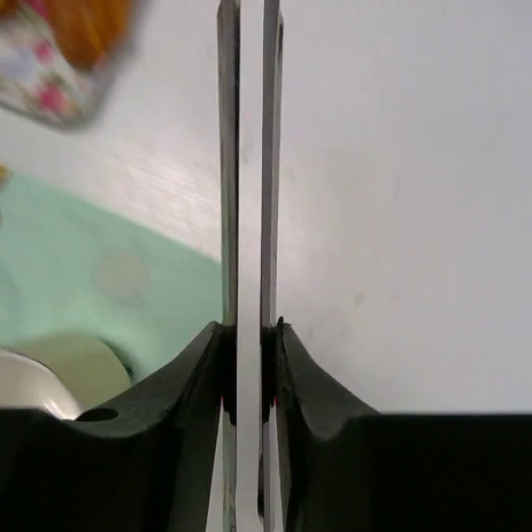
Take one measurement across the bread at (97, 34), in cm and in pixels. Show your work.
Actual size: about 4.2 cm
Edge pixels: (54, 34), (124, 34)
Size in pixels = 124 - 54 = 70 px
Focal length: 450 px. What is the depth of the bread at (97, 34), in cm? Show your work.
Distance = focal length * actual size / size in pixels = 450 * 4.2 / 70 = 27.0 cm
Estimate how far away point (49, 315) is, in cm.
29.5
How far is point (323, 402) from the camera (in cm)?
8.3
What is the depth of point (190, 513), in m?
0.071
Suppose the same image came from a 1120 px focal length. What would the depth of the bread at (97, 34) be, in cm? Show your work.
Distance = focal length * actual size / size in pixels = 1120 * 4.2 / 70 = 67.2 cm
